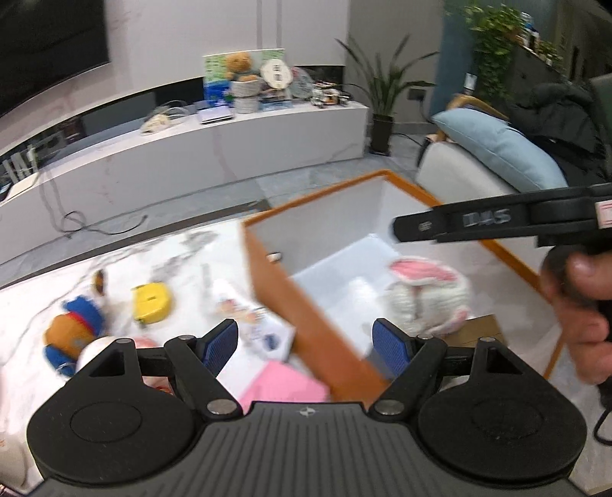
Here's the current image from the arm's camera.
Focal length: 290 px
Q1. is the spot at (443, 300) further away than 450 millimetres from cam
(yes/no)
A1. no

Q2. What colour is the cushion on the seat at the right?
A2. The cushion is light blue.

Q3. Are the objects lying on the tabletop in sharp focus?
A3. No, they look blurred.

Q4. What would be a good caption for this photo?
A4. A black gripper reaches over a cluttered table and an open box in a living room.

